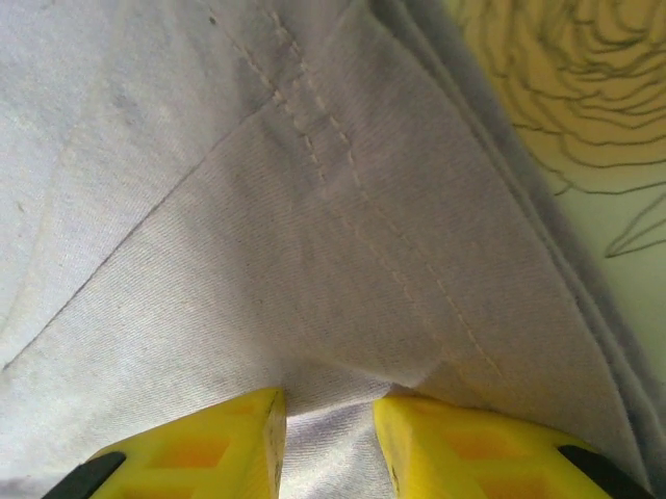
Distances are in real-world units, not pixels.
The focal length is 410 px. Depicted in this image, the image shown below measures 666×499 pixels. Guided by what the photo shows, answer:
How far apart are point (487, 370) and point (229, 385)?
6.1cm

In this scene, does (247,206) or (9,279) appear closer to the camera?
(247,206)

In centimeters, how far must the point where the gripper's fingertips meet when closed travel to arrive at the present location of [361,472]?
2.4

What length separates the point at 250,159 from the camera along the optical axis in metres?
0.071

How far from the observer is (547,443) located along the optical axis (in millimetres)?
64

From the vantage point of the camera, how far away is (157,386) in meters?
0.109

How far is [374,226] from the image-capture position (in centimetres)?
6.8

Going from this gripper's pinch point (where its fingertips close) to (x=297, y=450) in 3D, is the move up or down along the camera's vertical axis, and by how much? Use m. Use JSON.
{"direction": "down", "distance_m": 0.017}

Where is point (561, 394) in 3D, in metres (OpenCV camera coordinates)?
(0.038, 0.025, 0.069)

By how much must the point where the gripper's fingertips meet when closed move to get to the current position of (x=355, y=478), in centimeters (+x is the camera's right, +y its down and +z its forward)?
(0.4, 2.4, 1.1)

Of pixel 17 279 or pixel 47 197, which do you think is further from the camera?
pixel 17 279

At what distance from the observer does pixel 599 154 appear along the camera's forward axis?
0.052m

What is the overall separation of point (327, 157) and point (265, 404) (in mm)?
49

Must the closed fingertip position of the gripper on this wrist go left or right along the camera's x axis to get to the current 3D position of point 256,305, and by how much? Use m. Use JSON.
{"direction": "left", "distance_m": 0.018}

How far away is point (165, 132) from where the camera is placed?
7.7 cm

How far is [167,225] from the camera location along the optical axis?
85mm

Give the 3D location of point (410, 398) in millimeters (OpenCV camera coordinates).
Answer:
(15, 30, 82)

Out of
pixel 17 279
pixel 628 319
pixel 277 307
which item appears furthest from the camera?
pixel 17 279

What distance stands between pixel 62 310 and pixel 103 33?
7.7 cm

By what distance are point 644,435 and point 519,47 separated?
66 millimetres

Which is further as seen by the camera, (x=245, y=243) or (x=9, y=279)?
(x=9, y=279)

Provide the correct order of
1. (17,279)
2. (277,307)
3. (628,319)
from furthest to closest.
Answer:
(17,279), (277,307), (628,319)

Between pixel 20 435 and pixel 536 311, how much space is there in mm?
184

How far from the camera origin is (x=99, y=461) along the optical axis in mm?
61

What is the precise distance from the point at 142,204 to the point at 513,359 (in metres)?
0.078

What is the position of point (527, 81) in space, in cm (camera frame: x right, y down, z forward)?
(2.5, -2.2, 5.2)

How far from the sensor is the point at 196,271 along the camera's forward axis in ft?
0.285
